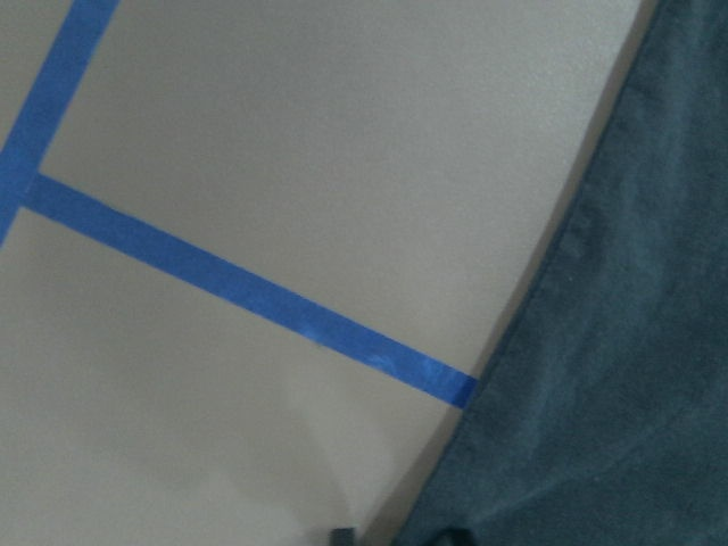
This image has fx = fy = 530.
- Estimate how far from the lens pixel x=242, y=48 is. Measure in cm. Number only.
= 14.0
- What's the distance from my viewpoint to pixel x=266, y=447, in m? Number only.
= 0.150
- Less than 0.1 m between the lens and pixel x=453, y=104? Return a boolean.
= False
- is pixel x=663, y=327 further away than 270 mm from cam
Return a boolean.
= False
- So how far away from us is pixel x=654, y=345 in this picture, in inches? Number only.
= 6.3
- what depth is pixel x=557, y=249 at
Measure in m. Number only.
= 0.154
